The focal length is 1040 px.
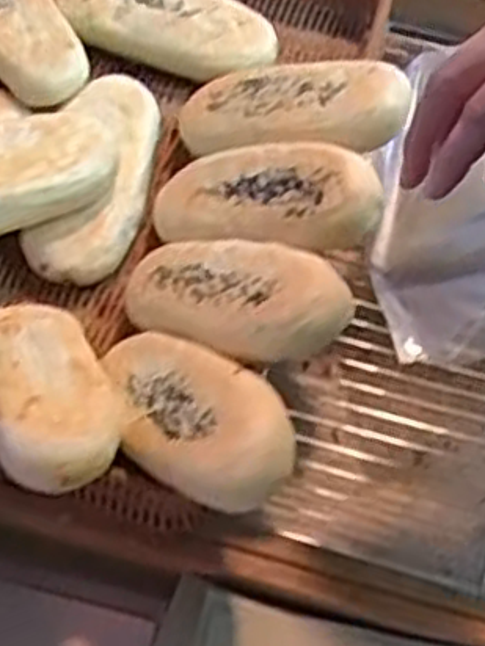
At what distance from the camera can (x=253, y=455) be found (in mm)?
460

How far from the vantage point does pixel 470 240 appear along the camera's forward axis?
582 millimetres

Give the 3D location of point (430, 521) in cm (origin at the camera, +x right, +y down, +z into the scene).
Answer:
(11.0, 11.6, 60.2)

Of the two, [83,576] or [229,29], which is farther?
[229,29]

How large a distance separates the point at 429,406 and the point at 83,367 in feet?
0.700

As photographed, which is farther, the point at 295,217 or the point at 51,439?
the point at 295,217

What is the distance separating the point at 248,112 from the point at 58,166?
4.58 inches

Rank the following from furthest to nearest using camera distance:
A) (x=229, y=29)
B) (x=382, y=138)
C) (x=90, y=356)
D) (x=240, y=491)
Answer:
(x=229, y=29) → (x=382, y=138) → (x=90, y=356) → (x=240, y=491)

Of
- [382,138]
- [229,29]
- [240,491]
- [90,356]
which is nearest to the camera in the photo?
[240,491]

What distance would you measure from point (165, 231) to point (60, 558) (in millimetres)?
195

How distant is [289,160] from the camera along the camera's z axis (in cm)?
58.1

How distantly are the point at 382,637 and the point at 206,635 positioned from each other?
0.090 meters

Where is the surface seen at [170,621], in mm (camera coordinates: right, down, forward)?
(-37, 155, 535)

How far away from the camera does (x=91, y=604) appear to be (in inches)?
21.52

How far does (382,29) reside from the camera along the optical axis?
0.710m

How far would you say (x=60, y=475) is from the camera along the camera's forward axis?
0.462 meters

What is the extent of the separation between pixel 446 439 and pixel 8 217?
281 millimetres

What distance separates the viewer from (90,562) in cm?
55.6

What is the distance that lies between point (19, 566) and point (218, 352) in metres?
0.161

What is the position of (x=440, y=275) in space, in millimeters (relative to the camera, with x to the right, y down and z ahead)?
(111, -27, 586)

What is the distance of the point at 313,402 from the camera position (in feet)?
1.994

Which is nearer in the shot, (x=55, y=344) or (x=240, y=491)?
(x=240, y=491)

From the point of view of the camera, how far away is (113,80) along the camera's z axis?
0.674 m
